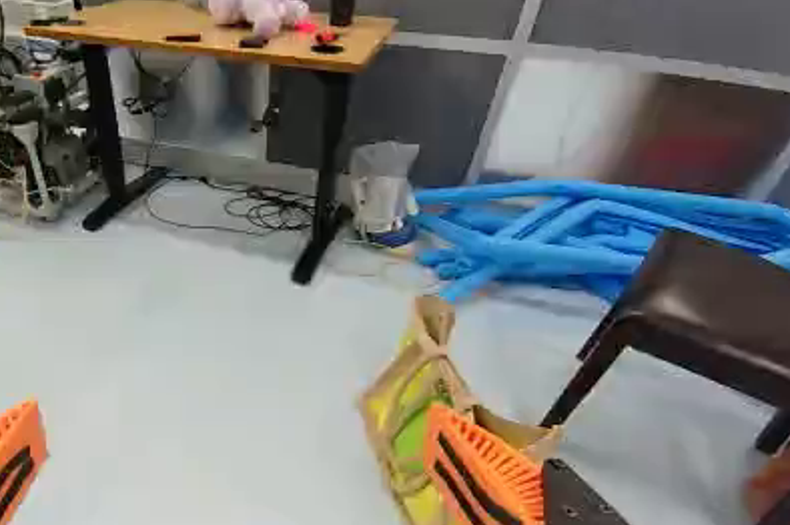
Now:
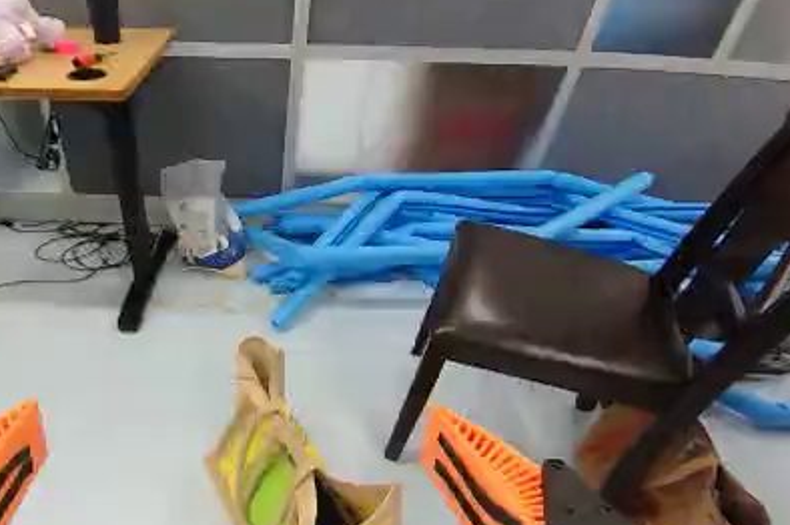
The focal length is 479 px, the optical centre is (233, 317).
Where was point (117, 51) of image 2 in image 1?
[349, 33]
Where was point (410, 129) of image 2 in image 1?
[619, 140]
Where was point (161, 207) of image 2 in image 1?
[346, 183]
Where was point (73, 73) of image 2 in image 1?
[315, 47]
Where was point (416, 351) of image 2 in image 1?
[581, 355]
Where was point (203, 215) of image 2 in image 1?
[385, 195]
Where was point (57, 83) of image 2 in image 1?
[303, 53]
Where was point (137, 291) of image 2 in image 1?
[313, 250]
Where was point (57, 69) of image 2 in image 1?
[302, 42]
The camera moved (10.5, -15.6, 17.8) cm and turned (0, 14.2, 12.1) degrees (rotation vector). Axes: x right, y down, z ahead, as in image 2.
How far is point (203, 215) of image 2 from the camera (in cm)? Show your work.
Match in image 1: (385, 195)
Lens distortion: small
With the camera's turn undone = (385, 195) rotated by (0, -14.2, -12.1) degrees = (235, 184)
Shift in x = 235 - 203 = 32 px
Pixels from centre = 235 - 233 = 2 px
Depth = (focal length * move right - pixels from centre * move ahead) / shift = (479 * 10.5 - 2 * 17.8) / 32 = (5029.5 - 35.6) / 32 = 4993.9 / 32 = 156.1 cm
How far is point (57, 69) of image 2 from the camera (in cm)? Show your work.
Match in image 1: (302, 42)
Lens distortion: small
With the camera's turn undone = (302, 42) rotated by (0, -14.2, -12.1) degrees = (124, 43)
Shift in x = 124 - 57 = 67 px
Pixels from centre = 124 - 233 = -109 px
Depth = (focal length * move right - pixels from centre * move ahead) / shift = (479 * 10.5 - (-109) * 17.8) / 67 = (5029.5 - (-1940.2)) / 67 = 6969.7 / 67 = 104.0 cm
